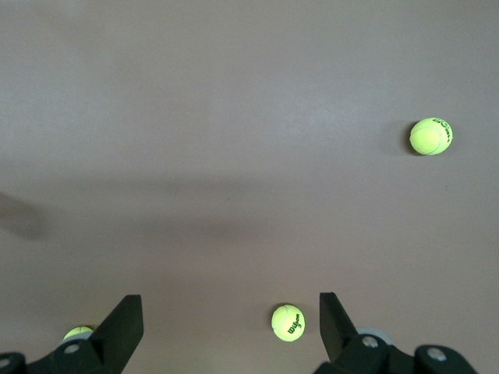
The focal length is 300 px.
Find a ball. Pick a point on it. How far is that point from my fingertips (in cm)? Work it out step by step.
Where the fingertips would meet: at (231, 298), depth ~ 16.4 cm
Ball: at (287, 322), depth ~ 59.2 cm
Forward = object depth - fingertip depth = 59.2 - 16.4 = 42.8 cm
Right of the fingertips ~ 8.2 cm
Down from the fingertips ~ 20.6 cm
Total distance = sqrt(forward**2 + right**2 + down**2) = sqrt(42.8**2 + 8.2**2 + 20.6**2) = 48.2 cm
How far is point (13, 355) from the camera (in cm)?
9.9
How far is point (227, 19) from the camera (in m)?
0.566
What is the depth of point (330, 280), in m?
0.633
